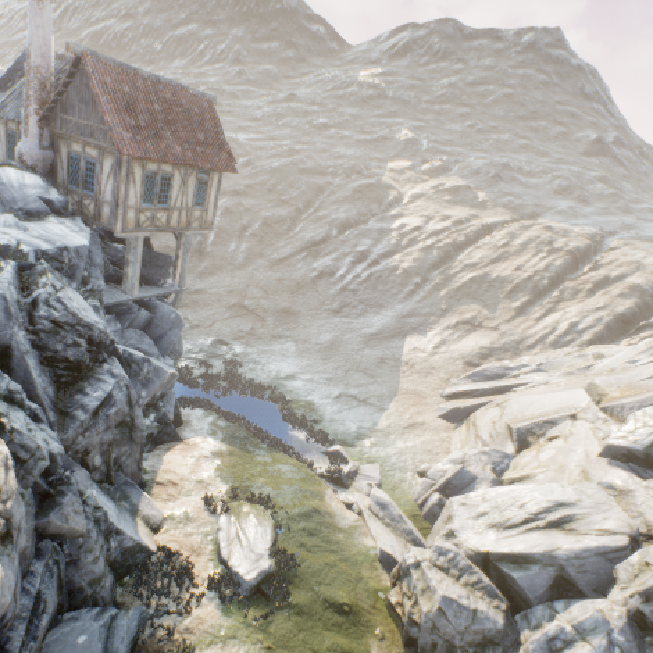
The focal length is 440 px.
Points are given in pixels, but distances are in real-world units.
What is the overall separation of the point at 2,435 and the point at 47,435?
6.74 ft

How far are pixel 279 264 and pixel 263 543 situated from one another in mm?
31350

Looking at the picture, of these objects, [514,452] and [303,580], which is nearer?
[303,580]

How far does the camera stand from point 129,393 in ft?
45.0

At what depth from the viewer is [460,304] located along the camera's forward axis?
39708mm

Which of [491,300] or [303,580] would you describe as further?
[491,300]

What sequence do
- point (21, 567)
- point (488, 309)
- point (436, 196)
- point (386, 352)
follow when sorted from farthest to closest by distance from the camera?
point (436, 196), point (488, 309), point (386, 352), point (21, 567)

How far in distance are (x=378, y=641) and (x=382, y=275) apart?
32096 mm

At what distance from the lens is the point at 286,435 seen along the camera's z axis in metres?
24.5

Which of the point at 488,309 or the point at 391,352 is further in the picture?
the point at 488,309

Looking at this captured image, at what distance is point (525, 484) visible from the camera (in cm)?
1875

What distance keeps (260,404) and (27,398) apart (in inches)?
694

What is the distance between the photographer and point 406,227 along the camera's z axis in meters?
49.8

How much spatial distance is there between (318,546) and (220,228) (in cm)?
3506

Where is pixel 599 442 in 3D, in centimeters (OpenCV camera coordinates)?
(1186, 516, 2055)

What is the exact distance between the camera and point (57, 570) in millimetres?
8556

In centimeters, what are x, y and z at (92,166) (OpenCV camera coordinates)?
(-928, -632, 1712)

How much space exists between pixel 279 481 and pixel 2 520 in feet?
44.9

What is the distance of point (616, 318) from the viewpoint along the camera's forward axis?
35.9 m

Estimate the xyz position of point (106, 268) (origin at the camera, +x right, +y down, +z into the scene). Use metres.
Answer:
(-9.77, -2.53, 18.96)

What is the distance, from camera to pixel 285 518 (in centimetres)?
1647

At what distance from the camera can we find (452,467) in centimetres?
2262

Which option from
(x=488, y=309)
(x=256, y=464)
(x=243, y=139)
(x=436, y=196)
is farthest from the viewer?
(x=243, y=139)
